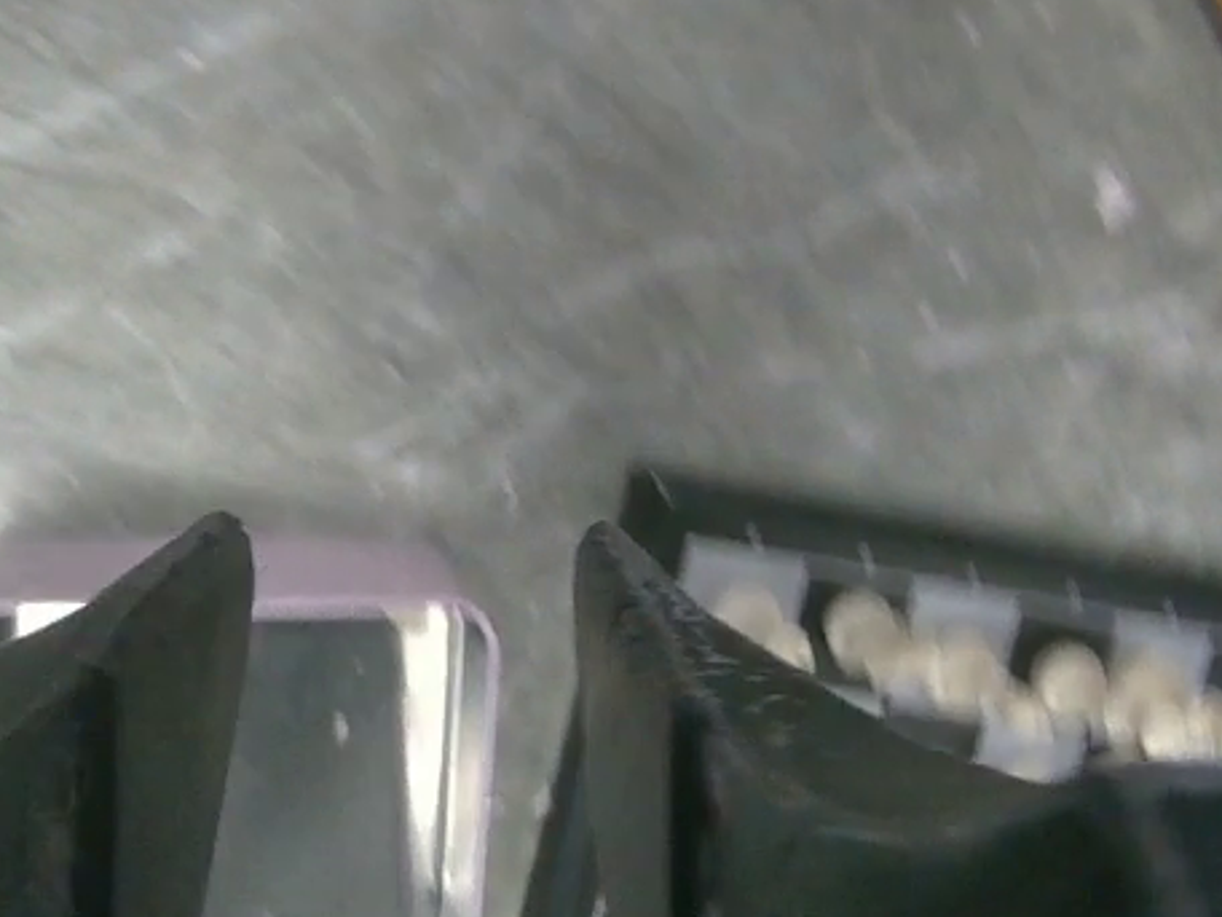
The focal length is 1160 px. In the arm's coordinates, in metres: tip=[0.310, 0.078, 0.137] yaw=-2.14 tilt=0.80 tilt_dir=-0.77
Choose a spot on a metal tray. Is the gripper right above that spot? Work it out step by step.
Metal tray: at (347, 878)
Going straight down, the gripper lands at: (322, 420)
Error right in the picture ~ 0.006 m
Error up in the picture ~ -0.117 m
Picture right, in the arm's axes = (cos(yaw), sin(yaw)) = (cos(-2.14), sin(-2.14)) = (-0.539, -0.842)
Picture up, in the arm's axes = (-sin(yaw), cos(yaw)) = (0.842, -0.539)
Move = error right * picture right + error up * picture up = 0.006 * (-0.539, -0.842) + (-0.117) * (0.842, -0.539) = (-0.102, 0.058) m
Goal = tip + move = (0.310, 0.078) + (-0.102, 0.058) = (0.208, 0.136) m
Distance to move = sqrt((-0.102)**2 + 0.058**2) = 0.117 m
Lined up (within 0.02 m)? 0.117 >= 0.02, so no
